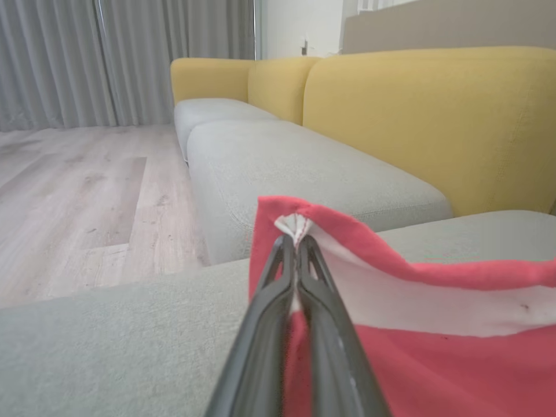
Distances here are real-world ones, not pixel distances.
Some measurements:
Question: Give me the direct distance from the spot at pixel (x=314, y=114) to the spot at pixel (x=66, y=31).
Answer: It's about 276.9 centimetres.

Question: In the actual world, the spot at pixel (x=161, y=351) is how far from the spot at pixel (x=237, y=73)?
Answer: Looks like 262.1 centimetres.

Question: Which of these two is further from the camera: the spot at pixel (x=66, y=31), the spot at pixel (x=314, y=114)?
Answer: My answer is the spot at pixel (x=66, y=31).

